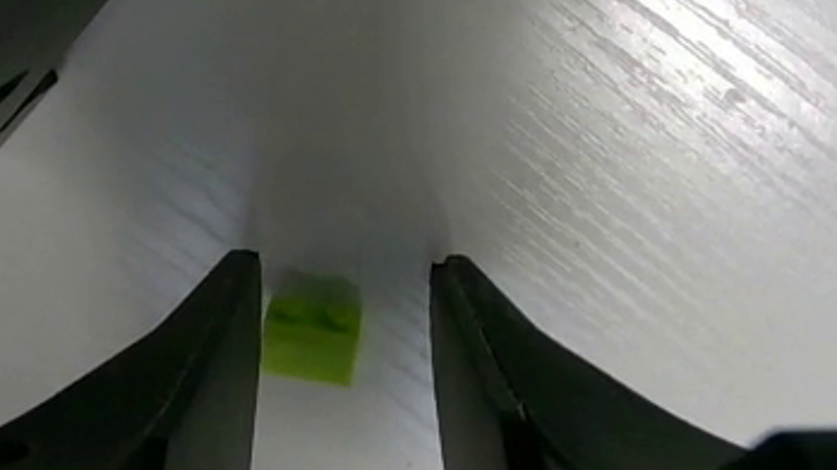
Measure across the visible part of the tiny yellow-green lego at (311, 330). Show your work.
Real span ≈ 1.7 cm
Edges: (305, 379), (320, 274)
Span in the image = √((320 − 305)² + (379 − 274)²) = 106 px
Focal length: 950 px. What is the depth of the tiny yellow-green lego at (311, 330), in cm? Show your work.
Depth = focal length × real span / span in the image = 950 × 1.7 / 106 = 15.2 cm
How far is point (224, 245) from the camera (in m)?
0.15
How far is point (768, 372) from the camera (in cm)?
15.7
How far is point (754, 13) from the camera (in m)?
0.14
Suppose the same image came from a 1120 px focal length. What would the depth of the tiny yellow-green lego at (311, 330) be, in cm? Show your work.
Depth = focal length × real span / span in the image = 1120 × 1.7 / 106 = 18.0 cm
